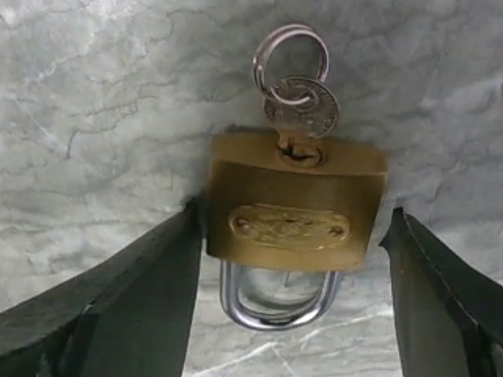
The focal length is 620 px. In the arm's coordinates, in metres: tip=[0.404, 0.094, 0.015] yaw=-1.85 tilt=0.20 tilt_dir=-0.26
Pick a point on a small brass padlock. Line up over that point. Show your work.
Small brass padlock: pixel (294, 195)
Spot straight below the gripper: (292, 222)
Offset right in the picture: about 0.001 m
Offset up in the picture: about 0.018 m
Picture right, in the arm's axes = (cos(yaw), sin(yaw)) = (cos(-1.85), sin(-1.85)) = (-0.276, -0.961)
Picture up, in the arm's axes = (-sin(yaw), cos(yaw)) = (0.961, -0.276)
Move = offset right * picture right + offset up * picture up = 0.001 * (-0.276, -0.961) + 0.018 * (0.961, -0.276) = (0.017, -0.006) m
New position = tip + move = (0.404, 0.094) + (0.017, -0.006) = (0.421, 0.088) m
Length of the move = sqrt(0.017^2 + (-0.006)^2) = 0.018 m
Lined up already (within 0.02 m)? 0.018 < 0.02, so yes
